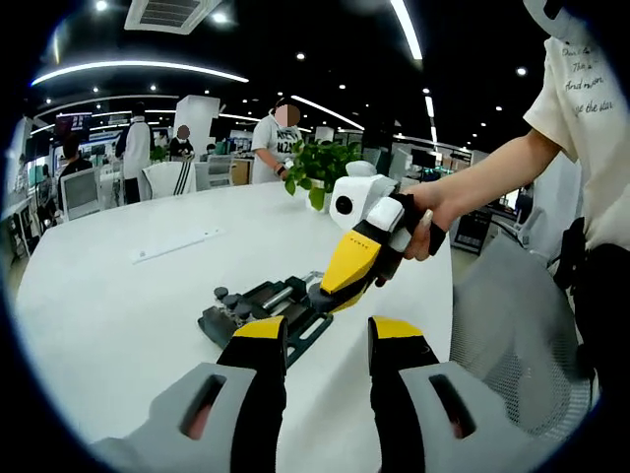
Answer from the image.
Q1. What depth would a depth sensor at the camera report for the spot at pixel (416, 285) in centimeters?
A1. 40.2

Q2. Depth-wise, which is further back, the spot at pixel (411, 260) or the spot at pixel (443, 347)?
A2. spot at pixel (411, 260)

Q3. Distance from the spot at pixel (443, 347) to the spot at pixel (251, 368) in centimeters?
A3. 29.5

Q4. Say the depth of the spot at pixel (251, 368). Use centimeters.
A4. 6.2

